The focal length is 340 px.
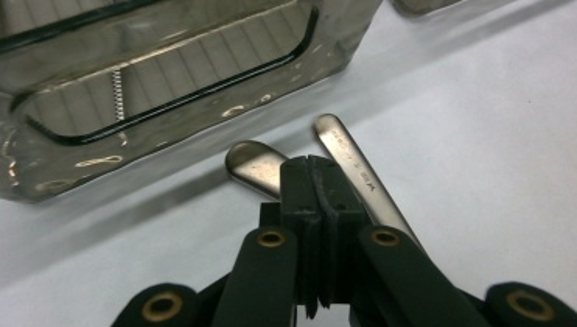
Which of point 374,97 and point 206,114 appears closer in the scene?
point 206,114

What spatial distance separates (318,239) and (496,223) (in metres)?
0.105

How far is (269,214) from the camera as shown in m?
0.085

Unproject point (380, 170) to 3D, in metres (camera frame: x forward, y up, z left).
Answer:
(0.144, -0.003, -0.039)

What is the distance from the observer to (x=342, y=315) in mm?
120

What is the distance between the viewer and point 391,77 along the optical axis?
0.158m

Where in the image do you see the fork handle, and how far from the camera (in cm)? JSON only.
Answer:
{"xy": [251, 164], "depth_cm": 13.4}

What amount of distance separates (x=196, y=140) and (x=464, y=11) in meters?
0.150

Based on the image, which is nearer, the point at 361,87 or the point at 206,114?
the point at 206,114

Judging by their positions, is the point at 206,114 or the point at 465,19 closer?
the point at 206,114

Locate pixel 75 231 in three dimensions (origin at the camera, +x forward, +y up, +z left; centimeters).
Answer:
(12.3, -2.5, 7.9)

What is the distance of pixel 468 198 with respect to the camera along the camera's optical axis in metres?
0.144

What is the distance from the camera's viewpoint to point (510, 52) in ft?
0.559

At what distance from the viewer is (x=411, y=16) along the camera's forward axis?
170 mm

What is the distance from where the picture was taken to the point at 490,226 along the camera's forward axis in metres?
0.142

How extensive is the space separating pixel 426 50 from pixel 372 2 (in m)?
0.066

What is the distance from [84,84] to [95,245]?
0.217 ft

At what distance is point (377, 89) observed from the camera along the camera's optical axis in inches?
6.12
